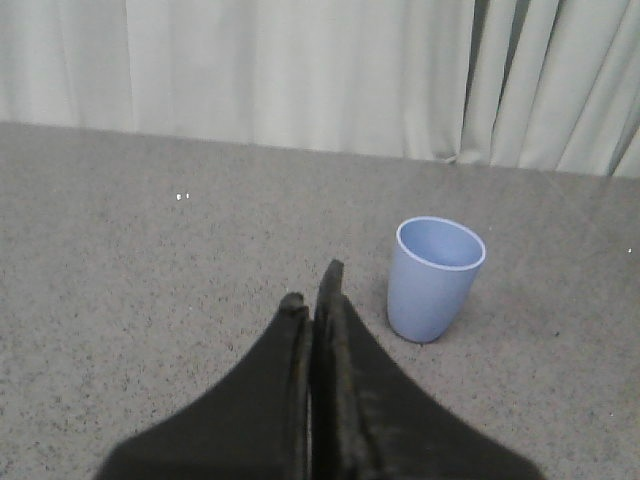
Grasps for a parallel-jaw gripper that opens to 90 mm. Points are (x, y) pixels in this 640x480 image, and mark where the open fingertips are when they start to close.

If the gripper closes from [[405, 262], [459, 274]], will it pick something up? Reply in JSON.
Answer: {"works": false, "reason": "too_narrow"}

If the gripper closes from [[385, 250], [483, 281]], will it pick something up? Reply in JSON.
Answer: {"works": true}

